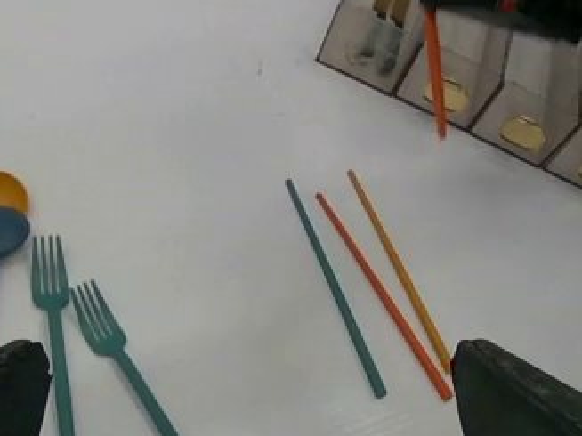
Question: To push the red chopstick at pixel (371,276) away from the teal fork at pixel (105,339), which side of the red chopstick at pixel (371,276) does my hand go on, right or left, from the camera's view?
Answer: left

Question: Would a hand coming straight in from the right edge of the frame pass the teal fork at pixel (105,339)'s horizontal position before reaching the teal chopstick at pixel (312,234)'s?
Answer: no

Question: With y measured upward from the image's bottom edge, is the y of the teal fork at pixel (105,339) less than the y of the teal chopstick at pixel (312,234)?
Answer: yes

